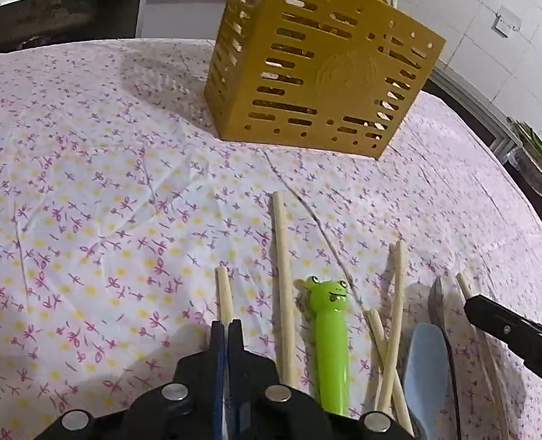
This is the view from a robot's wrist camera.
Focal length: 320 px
What is the distance between the camera and the spot at (244, 214)?
A: 262 mm
B: 173 mm
C: 114 mm
D: 76 mm
B
From the camera's point of view, which is nearer: the spot at (177, 73) or the spot at (438, 169)?
A: the spot at (177, 73)
B: the spot at (438, 169)
A
Out of the spot at (197, 195) and the spot at (449, 279), which one is the farther away?
A: the spot at (449, 279)
B: the spot at (197, 195)
A
